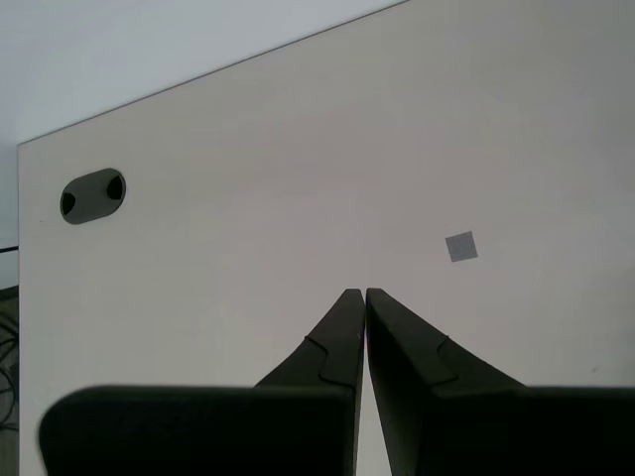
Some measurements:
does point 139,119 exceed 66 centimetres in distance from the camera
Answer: no
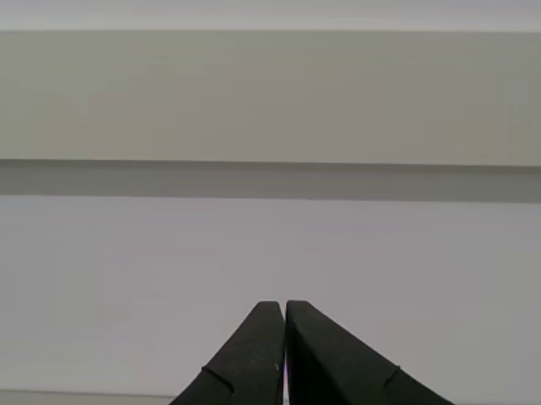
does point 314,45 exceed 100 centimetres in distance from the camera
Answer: no
